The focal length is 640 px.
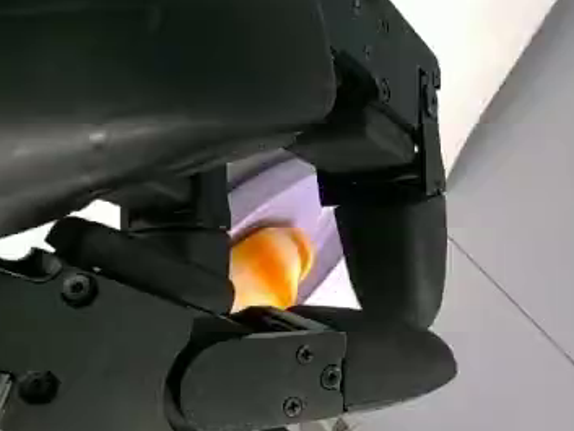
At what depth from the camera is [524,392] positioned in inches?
23.55

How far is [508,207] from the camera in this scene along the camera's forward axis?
55.4cm

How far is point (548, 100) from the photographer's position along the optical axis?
0.494 meters

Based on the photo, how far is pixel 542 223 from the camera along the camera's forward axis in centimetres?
53.4

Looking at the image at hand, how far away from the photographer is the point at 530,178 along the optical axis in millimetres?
528

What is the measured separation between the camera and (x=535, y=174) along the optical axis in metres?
0.524
